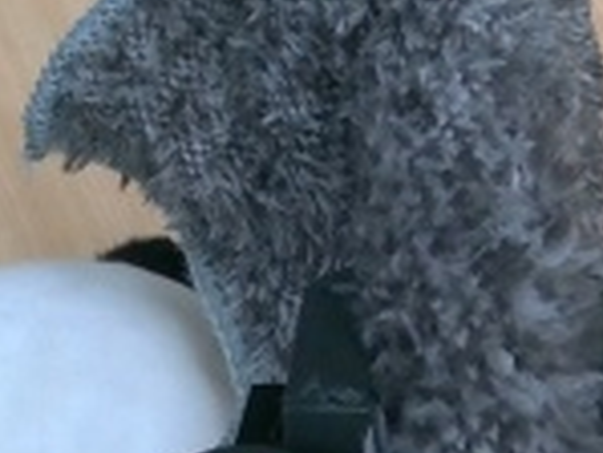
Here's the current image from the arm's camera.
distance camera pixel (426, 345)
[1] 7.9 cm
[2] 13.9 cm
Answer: [1] 7.9 cm
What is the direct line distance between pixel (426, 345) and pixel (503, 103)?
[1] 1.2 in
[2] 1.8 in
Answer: [1] 1.2 in
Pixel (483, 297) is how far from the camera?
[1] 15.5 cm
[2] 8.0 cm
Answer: [2] 8.0 cm
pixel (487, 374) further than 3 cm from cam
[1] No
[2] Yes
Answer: [2] Yes
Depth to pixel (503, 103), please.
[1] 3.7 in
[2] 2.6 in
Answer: [1] 3.7 in
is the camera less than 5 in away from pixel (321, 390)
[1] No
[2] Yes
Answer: [2] Yes
